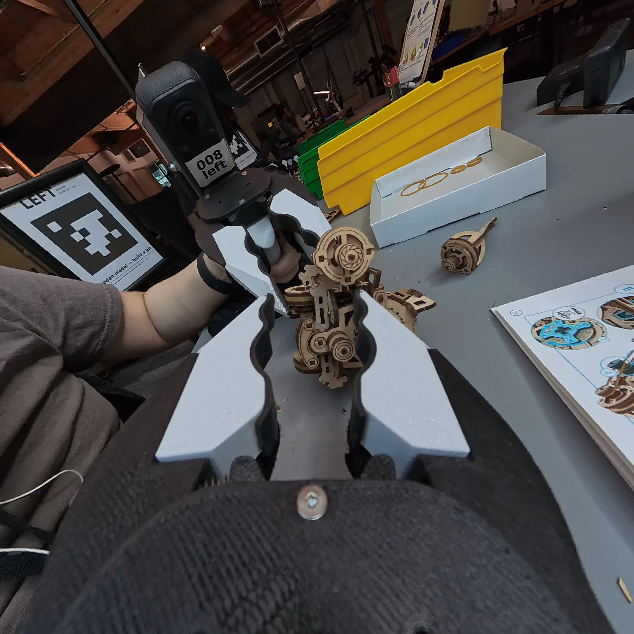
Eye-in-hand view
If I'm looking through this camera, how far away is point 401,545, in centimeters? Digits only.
4
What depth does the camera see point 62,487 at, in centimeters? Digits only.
25
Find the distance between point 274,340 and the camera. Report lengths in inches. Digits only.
12
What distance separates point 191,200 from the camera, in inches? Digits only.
39
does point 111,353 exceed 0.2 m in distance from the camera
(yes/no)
Yes.
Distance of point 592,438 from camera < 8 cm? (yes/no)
No.
